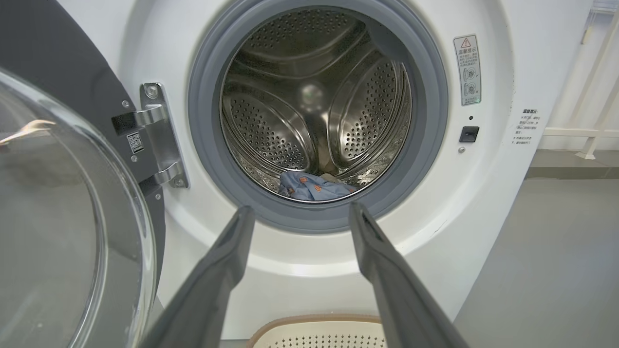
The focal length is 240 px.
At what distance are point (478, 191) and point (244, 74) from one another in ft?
1.662

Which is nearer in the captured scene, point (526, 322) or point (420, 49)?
point (420, 49)

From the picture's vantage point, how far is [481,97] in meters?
0.291

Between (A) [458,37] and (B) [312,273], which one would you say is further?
(B) [312,273]

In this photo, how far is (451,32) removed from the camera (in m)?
0.256

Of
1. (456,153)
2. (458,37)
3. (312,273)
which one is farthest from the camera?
(312,273)

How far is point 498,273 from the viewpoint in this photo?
0.663 meters

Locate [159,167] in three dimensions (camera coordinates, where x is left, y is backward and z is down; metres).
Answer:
(0.180, -0.285, -0.008)

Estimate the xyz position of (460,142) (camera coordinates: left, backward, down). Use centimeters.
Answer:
(-20.1, -31.9, -4.2)

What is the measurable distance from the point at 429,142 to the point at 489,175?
9.6 centimetres

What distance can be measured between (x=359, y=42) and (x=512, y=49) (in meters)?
0.324

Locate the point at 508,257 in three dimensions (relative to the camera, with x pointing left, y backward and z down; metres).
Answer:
(-0.593, -0.712, 0.251)

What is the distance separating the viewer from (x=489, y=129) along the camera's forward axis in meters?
0.307

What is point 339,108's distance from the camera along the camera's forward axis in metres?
0.602

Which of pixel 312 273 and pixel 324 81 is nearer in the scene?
pixel 312 273

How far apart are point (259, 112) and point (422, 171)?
40.1 centimetres

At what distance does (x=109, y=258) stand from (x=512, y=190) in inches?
18.99

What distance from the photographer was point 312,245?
0.394m

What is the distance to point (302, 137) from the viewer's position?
2.070 feet

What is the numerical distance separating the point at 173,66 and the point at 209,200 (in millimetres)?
178

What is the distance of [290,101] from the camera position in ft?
1.921

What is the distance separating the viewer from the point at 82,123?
127 mm

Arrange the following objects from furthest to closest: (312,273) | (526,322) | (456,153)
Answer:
(526,322) → (312,273) → (456,153)
